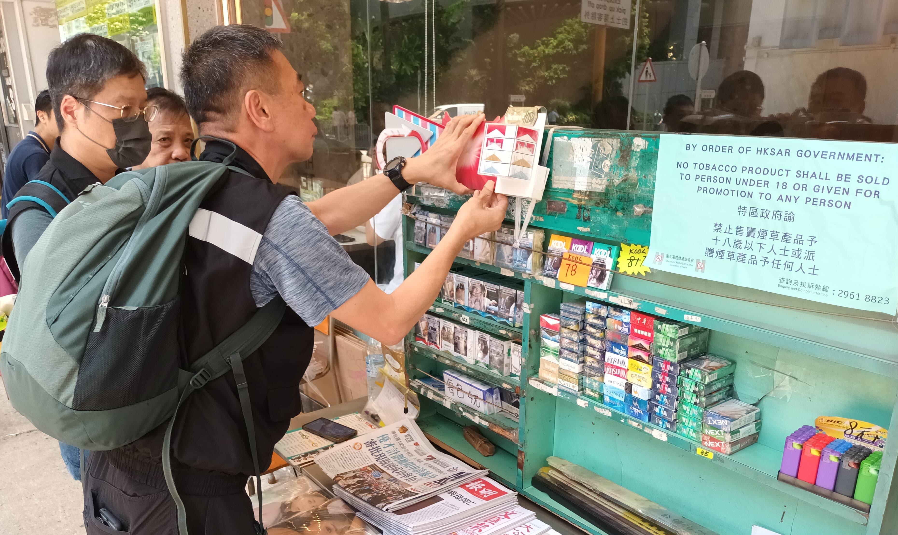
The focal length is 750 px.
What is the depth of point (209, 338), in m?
0.919
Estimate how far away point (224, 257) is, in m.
0.895
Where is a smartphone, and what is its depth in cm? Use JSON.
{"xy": [330, 430], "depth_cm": 145.8}
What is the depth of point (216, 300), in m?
0.909
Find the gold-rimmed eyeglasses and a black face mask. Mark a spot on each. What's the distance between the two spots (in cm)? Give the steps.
Gold-rimmed eyeglasses: at (128, 110), depth ≈ 133.4 cm
Black face mask: at (128, 142), depth ≈ 134.9 cm
Gap across the image ≈ 5.4 cm
Depth gap = 134.9 - 133.4 = 1.5 cm
Straight-line distance = sqrt(gap across the image^2 + depth gap^2) = sqrt(5.4^2 + 1.5^2) = 5.6 cm
